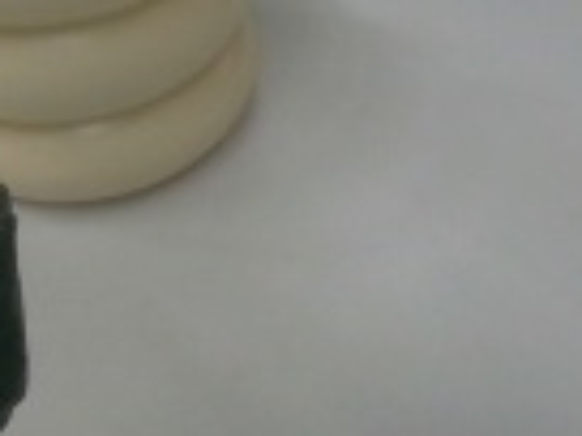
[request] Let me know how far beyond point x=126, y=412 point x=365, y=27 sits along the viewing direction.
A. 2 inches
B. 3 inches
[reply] B
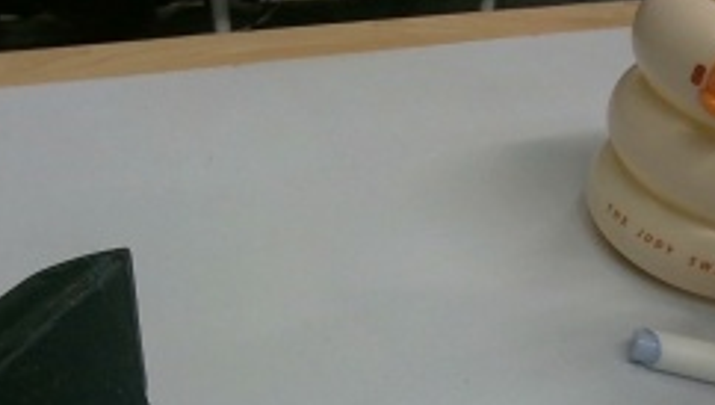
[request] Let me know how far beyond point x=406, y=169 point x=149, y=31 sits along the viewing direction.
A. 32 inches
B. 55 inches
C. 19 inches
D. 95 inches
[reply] B
